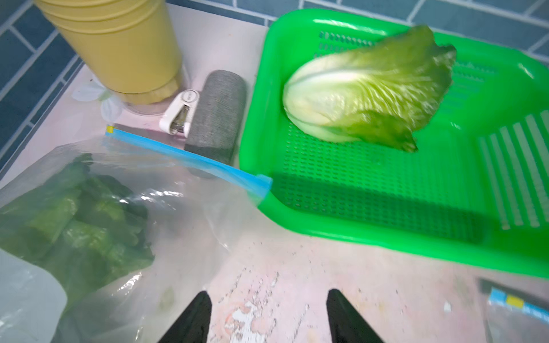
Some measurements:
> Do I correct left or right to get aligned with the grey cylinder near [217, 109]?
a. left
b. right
a. left
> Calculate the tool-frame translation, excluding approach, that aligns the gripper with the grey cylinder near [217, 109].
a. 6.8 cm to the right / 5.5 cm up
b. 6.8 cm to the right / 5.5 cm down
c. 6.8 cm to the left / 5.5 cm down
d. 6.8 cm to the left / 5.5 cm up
d. 6.8 cm to the left / 5.5 cm up
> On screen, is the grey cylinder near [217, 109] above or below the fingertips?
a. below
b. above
b. above
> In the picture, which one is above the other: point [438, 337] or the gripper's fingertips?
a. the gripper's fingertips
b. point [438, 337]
a. the gripper's fingertips
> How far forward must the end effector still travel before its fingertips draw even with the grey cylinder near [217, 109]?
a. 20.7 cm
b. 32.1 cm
a. 20.7 cm
